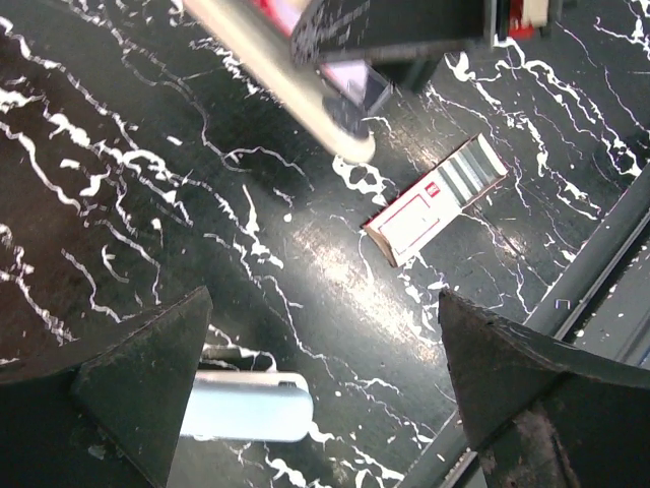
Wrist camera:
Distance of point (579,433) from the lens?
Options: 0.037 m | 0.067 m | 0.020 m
0.067 m
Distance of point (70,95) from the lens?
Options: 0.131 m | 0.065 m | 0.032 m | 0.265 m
0.265 m
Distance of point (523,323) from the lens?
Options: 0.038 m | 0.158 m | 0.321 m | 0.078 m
0.321 m
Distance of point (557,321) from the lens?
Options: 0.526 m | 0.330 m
0.330 m
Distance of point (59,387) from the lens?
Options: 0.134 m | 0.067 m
0.067 m
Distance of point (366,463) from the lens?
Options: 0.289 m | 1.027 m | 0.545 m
0.289 m
